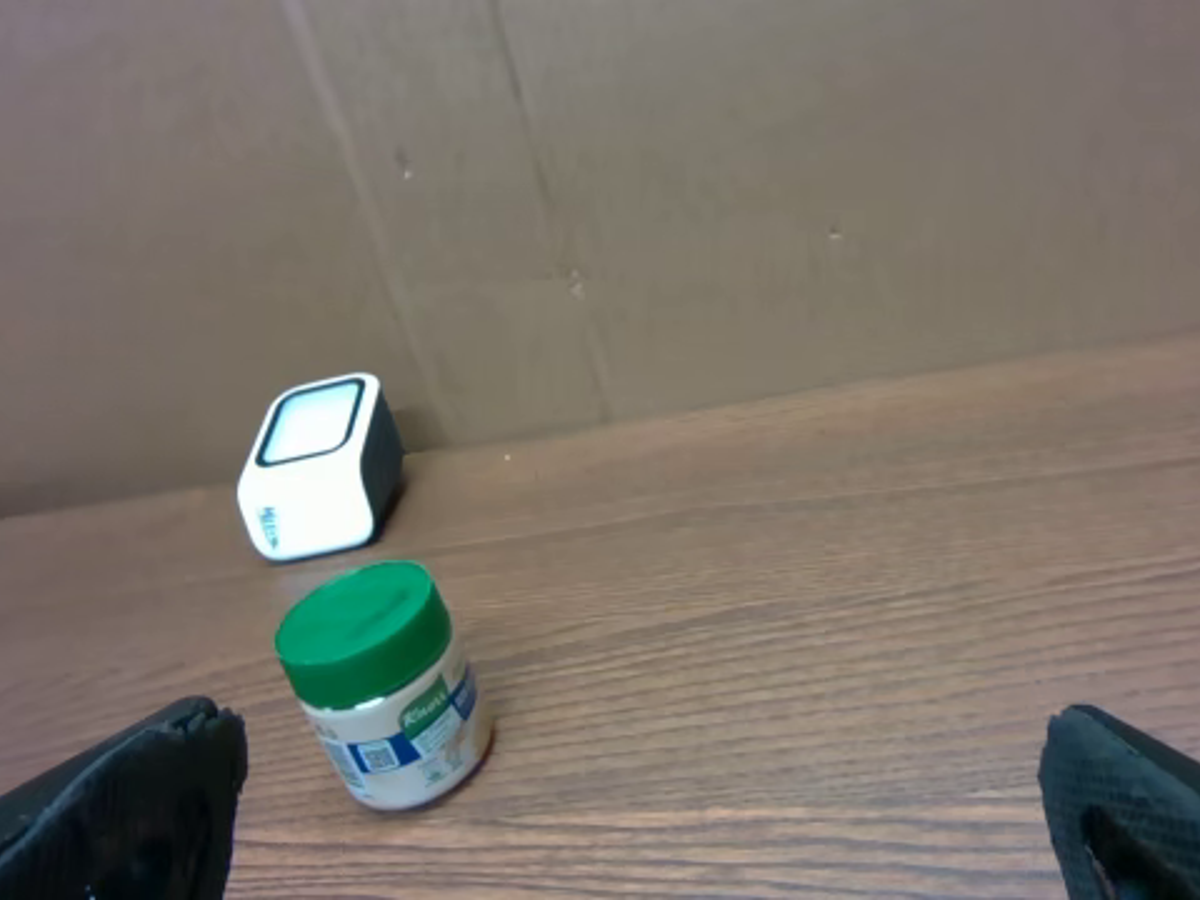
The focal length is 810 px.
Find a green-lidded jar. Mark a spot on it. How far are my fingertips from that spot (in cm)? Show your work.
Where the fingertips would meet: pixel (656, 744), depth ~ 9.5 cm
Green-lidded jar: pixel (368, 648), depth ~ 30.2 cm
Ahead = object depth - fingertip depth = 30.2 - 9.5 = 20.7 cm
Right of the fingertips ~ -10.8 cm
Down from the fingertips ~ 4.1 cm
Straight-line distance = sqrt(ahead**2 + right**2 + down**2) = sqrt(20.7**2 + (-10.8)**2 + 4.1**2) = 23.7 cm
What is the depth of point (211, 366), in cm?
69.5
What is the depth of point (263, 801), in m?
0.363
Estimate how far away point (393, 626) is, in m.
0.309
